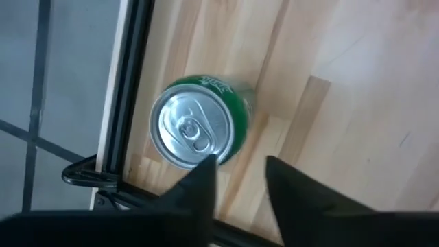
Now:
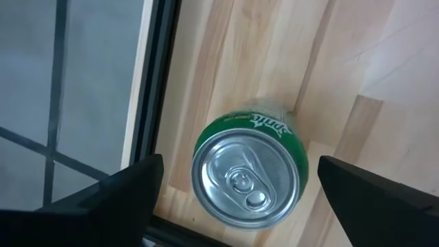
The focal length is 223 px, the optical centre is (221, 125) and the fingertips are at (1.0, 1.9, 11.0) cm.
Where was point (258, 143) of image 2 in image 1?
[205, 98]
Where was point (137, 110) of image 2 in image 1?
[116, 76]
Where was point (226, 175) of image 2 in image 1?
[177, 123]
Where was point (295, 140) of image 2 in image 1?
[234, 98]
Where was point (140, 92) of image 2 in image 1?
[119, 62]
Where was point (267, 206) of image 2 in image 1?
[209, 150]
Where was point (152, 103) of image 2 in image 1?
[130, 75]
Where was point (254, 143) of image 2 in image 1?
[201, 98]
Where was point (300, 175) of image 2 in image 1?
[235, 125]
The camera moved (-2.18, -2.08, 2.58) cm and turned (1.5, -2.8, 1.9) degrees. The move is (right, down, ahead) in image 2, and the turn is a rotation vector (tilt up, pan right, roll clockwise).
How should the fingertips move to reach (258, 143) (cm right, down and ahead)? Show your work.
Same point in image 1: (205, 98)
Lens distortion: small
With the camera's turn undone = (205, 98) rotated by (-1.5, 2.8, -1.9) degrees = (215, 104)
Disparity in x = 215 - 258 = -43 px
Pixels from centre = 215 - 221 = -6 px
Depth = (focal length * move right - pixels from centre * move ahead) / disparity = (223 * (-2.18) - (-6) * 2.58) / (-43) = (-486.14 - (-15.48)) / (-43) = -470.66 / (-43) = 10.9 cm
Right of the camera = (x - centre x) * depth / focal length = (258 - 221) * 10.9 / 223 = 1.8 cm
Down from the camera = (y - centre y) * depth / focal length = (143 - 125) * 10.9 / 223 = 0.9 cm
Offset = (right, down, depth) - fingertips = (1.8, 0.9, 10.9) - (1.0, 1.9, 11.0) = (0.8, -1.0, -0.1) cm
Between the fingers? maybe
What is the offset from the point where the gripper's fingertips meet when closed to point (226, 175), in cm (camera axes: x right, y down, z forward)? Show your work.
Same point in image 1: (177, 123)
Lens distortion: small
With the camera's turn undone = (177, 123) rotated by (-1.5, 2.8, -1.9) degrees = (188, 130)
Disparity in y = 130 - 175 = -45 px
Pixels from centre = 130 - 125 = 5 px
Depth = (focal length * move down - pixels from centre * move ahead) / disparity = (223 * (-2.08) - 5 * 2.58) / (-45) = (-463.84 - 12.9) / (-45) = -476.74 / (-45) = 10.6 cm
Right of the camera = (x - centre x) * depth / focal length = (226 - 221) * 10.6 / 223 = 0.2 cm
Down from the camera = (y - centre y) * depth / focal length = (175 - 125) * 10.6 / 223 = 2.4 cm
Offset = (right, down, depth) - fingertips = (0.2, 2.4, 10.6) - (1.0, 1.9, 11.0) = (-0.8, 0.5, -0.4) cm
Between the fingers? yes
